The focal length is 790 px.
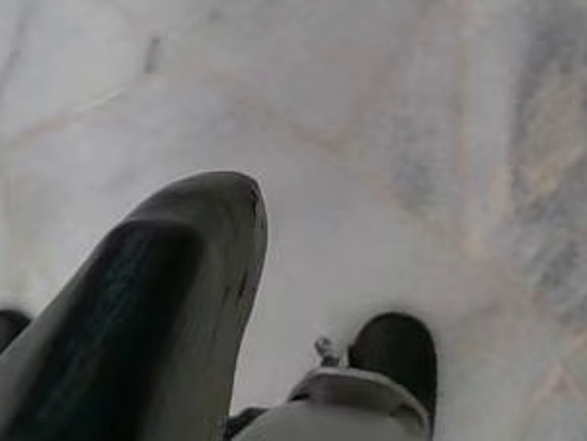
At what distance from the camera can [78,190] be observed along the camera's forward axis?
695 millimetres

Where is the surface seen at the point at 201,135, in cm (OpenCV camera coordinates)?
(-7.7, -7.3, 67.9)

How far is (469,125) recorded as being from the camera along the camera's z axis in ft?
2.093

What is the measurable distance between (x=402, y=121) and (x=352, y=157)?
0.169ft

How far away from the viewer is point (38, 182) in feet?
2.304

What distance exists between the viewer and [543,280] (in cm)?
62.3

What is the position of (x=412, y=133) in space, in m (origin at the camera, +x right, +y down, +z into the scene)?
(0.099, -0.072, 0.647)

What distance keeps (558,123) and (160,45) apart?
34.7 centimetres

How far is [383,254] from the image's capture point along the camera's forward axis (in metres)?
0.648

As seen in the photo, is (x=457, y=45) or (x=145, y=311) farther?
(x=457, y=45)

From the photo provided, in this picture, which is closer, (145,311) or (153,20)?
(145,311)

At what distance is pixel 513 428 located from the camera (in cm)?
62.6

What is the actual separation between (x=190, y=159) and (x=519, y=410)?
339 mm

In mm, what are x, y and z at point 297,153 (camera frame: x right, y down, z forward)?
(4, -57, 664)

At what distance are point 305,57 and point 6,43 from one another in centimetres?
26.6

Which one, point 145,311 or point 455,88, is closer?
point 145,311

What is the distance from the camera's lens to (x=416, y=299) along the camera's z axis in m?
0.642

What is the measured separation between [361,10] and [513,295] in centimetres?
26.9

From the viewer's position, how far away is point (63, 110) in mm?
701

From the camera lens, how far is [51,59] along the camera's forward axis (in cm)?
70.6

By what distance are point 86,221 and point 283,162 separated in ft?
0.570
